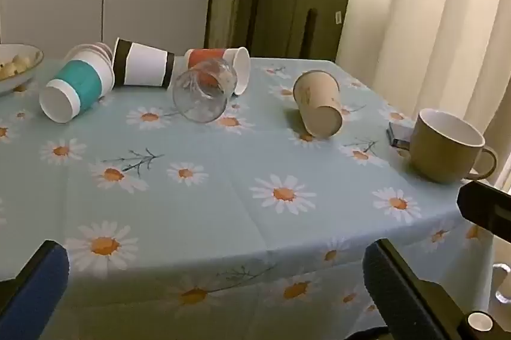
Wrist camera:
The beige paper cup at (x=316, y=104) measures 57 mm across.
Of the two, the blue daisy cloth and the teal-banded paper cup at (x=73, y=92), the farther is the teal-banded paper cup.
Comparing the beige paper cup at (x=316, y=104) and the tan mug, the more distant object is the beige paper cup.
